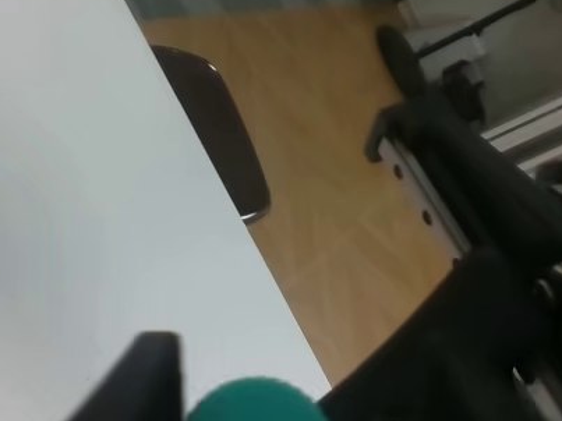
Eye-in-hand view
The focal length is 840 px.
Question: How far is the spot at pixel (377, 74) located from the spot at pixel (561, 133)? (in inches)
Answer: Straight line: 36.1 inches.

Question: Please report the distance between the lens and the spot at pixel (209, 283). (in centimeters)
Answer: Maybe 54.3 centimeters.

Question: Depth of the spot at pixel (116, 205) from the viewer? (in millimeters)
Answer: Roughly 492 millimeters.

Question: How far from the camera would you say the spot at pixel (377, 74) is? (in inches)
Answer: 136.4 inches from the camera.

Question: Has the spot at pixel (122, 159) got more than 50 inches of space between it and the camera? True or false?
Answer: false

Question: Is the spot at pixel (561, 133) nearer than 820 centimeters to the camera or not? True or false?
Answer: true

